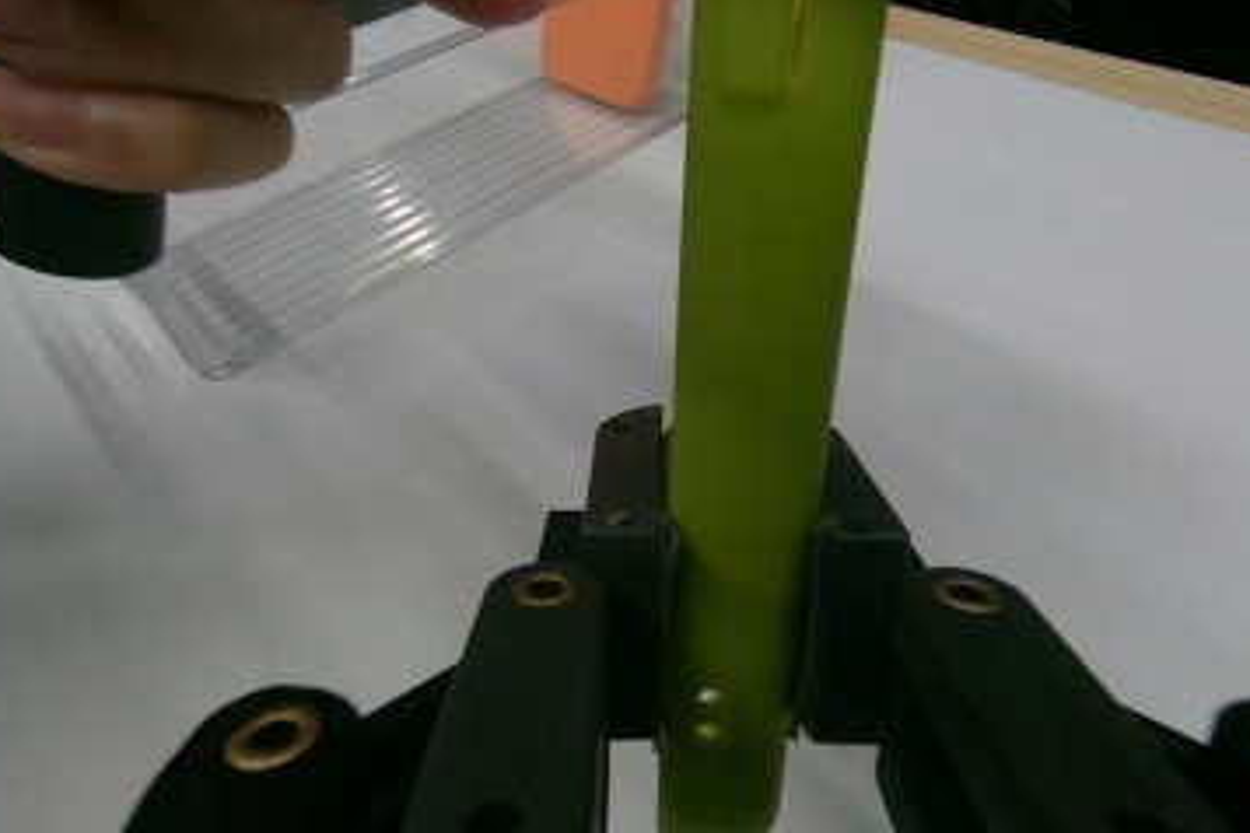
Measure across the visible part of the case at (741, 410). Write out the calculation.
Actual span: about 1.5 cm
Endpoints: (675, 407), (832, 416)
Apparent span = sqrt((832 - 675)^2 + (416 - 407)^2) = 157 px
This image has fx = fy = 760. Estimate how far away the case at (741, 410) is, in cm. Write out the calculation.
Distance from the camera = focal length * actual span / apparent span = 760 * 1.5 / 157 = 7.3 cm
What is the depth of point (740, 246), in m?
0.068
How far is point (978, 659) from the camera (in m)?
0.061
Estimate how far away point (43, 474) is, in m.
0.233
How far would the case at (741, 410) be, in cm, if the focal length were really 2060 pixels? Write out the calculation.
Distance from the camera = focal length * actual span / apparent span = 2060 * 1.5 / 157 = 19.7 cm
